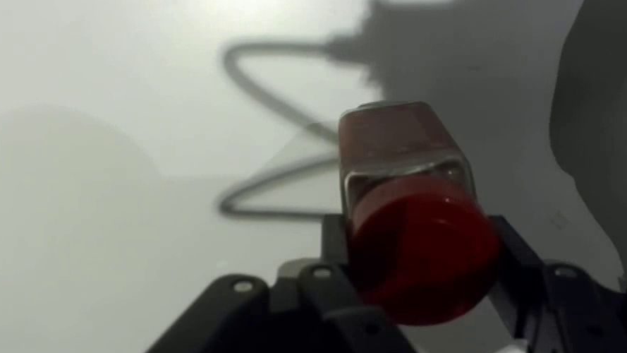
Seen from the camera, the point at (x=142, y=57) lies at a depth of twenty-eight centimetres.
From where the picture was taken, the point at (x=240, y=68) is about twenty-seven centimetres away.
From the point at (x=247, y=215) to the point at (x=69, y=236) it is eleven centimetres.
